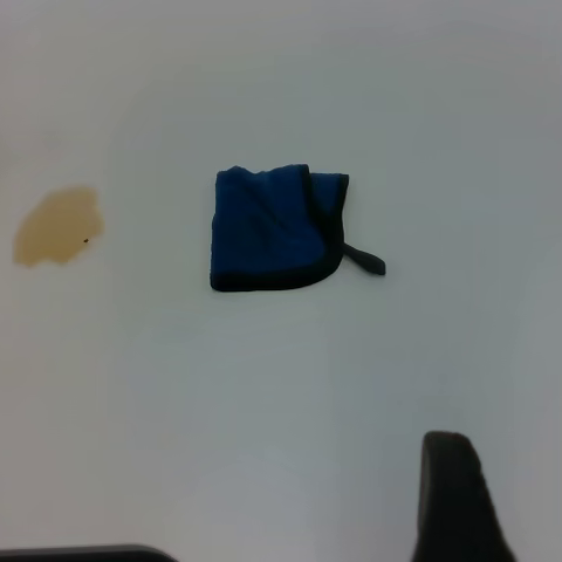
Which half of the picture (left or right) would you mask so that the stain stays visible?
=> right
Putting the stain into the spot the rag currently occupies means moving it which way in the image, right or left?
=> right
